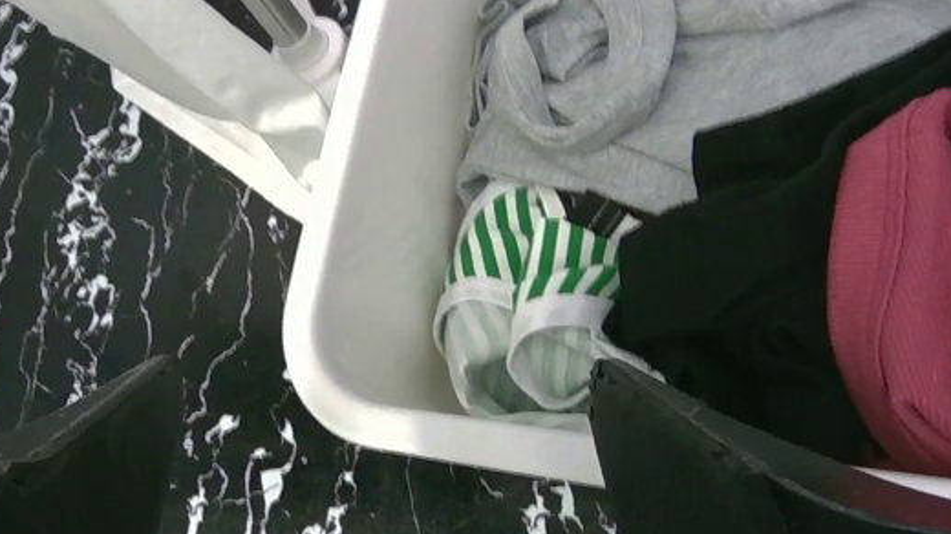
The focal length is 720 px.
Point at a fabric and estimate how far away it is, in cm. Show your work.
Location: (900, 214)
Edges: (897, 114), (897, 459)
Apparent span = 459 − 114 = 345 px
Physical span ≈ 10.1 cm
Depth = focal length × physical span / apparent span = 720 × 10.1 / 345 = 21.1 cm
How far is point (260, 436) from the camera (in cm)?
40.8
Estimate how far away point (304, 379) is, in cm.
22.1
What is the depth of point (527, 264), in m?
0.27
